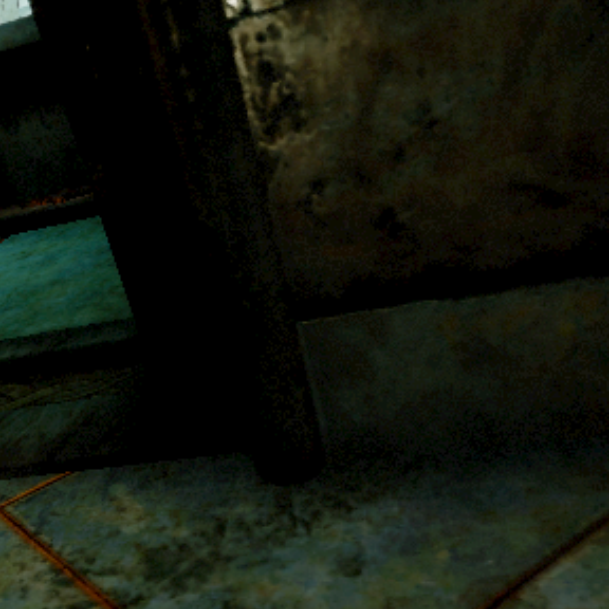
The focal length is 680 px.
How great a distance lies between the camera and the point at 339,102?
699 mm

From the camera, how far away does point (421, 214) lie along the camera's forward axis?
740 mm

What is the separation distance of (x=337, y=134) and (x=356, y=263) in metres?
0.14

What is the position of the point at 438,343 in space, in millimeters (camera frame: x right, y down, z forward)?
(149, 48, 797)

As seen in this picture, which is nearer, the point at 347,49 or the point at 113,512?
the point at 347,49

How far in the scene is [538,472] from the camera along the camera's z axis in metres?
0.79

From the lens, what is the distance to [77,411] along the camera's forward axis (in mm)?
1055

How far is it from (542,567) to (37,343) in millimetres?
1083

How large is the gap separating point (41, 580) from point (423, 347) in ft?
1.74

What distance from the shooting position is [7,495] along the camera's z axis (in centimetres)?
94

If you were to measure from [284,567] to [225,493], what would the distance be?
165mm

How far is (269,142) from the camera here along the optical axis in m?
0.72

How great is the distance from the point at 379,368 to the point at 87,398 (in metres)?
0.58

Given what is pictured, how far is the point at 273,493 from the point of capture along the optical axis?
0.84 metres

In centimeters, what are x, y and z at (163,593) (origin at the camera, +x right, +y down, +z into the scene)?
(-16, 32, 71)

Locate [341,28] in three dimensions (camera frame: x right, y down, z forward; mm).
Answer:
(31, -261, 673)

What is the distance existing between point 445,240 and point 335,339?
17 cm

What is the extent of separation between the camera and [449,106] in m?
0.70

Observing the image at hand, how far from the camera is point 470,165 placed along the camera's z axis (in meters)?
0.72

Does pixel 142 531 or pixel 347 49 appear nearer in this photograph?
pixel 347 49
